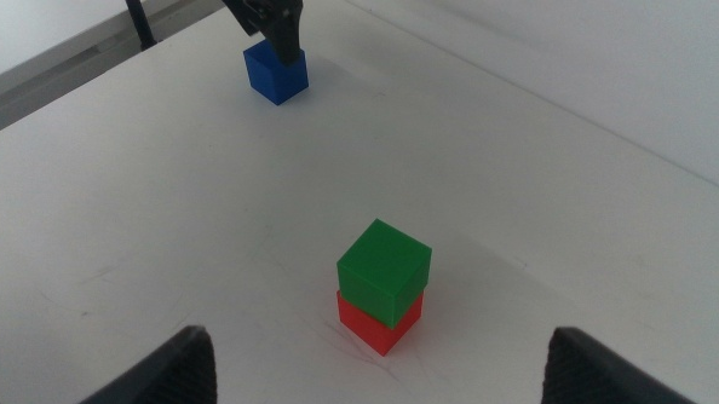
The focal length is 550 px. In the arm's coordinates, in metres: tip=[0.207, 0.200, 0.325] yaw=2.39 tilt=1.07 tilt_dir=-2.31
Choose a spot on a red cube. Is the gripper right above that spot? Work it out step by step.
Red cube: at (379, 319)
Spot straight below the gripper: below the picture
Error right in the picture ≈ 0.007 m
Error up in the picture ≈ 0.161 m
Picture right, in the arm's axes = (cos(yaw), sin(yaw)) = (cos(2.39), sin(2.39)) = (-0.731, 0.683)
Picture up, in the arm's axes = (-sin(yaw), cos(yaw)) = (-0.683, -0.731)
Move = error right * picture right + error up * picture up = 0.007 * (-0.731, 0.683) + 0.161 * (-0.683, -0.731) = (-0.115, -0.113) m
Target = tip + move = (0.207, 0.200) + (-0.115, -0.113) = (0.092, 0.087) m
Length of the move = sqrt((-0.115)^2 + (-0.113)^2) = 0.161 m
Lined up (within 0.02 m)? 0.161 >= 0.02, so no
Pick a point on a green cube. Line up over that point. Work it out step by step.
Green cube: at (383, 269)
Spot straight below the gripper: below the picture
Error right in the picture ≈ 0.009 m
Error up in the picture ≈ 0.169 m
Picture right, in the arm's axes = (cos(yaw), sin(yaw)) = (cos(2.39), sin(2.39)) = (-0.731, 0.683)
Picture up, in the arm's axes = (-sin(yaw), cos(yaw)) = (-0.683, -0.731)
Move = error right * picture right + error up * picture up = 0.009 * (-0.731, 0.683) + 0.169 * (-0.683, -0.731) = (-0.122, -0.117) m
Target = tip + move = (0.207, 0.200) + (-0.122, -0.117) = (0.085, 0.083) m
Length of the move = sqrt((-0.122)^2 + (-0.117)^2) = 0.169 m
Already lined up (within 0.02 m)? 0.169 >= 0.02, so no
